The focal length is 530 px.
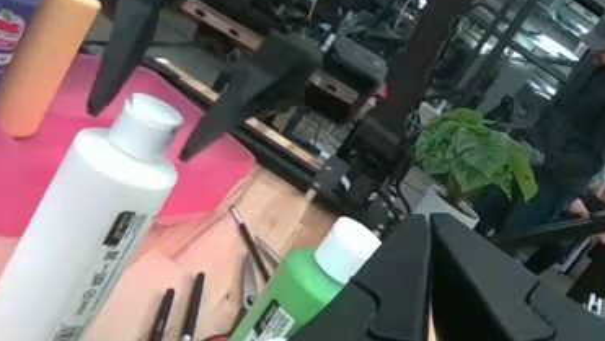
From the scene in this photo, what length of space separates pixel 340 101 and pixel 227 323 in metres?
0.217

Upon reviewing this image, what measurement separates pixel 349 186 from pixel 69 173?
549 millimetres

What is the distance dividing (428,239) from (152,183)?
19.4cm

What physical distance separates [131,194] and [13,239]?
0.598 ft

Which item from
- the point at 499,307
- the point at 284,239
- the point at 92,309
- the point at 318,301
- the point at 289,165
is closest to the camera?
the point at 499,307

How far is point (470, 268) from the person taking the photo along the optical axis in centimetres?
7.7

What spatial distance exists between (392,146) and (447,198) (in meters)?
0.156

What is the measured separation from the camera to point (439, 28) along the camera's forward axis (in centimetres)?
61.4

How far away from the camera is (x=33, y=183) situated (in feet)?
1.214

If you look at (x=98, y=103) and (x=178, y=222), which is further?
(x=178, y=222)

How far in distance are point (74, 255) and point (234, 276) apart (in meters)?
0.243

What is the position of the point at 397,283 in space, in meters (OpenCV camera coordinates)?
(0.013, 0.016, 0.073)

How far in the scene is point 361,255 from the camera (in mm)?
254

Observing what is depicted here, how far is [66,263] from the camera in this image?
0.863 feet

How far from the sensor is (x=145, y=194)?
0.855 ft

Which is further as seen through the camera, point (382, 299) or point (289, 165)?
point (289, 165)

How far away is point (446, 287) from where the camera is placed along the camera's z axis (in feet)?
0.280

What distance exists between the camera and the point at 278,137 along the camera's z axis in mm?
874

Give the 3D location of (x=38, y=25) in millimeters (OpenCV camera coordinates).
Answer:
(-201, -113, 438)

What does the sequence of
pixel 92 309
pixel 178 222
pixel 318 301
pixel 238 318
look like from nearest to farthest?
pixel 318 301 < pixel 92 309 < pixel 238 318 < pixel 178 222

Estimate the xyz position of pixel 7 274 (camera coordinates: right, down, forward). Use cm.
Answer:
(-13.7, 4.9, 27.6)

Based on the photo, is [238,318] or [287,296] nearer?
[287,296]

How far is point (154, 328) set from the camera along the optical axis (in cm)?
38.4
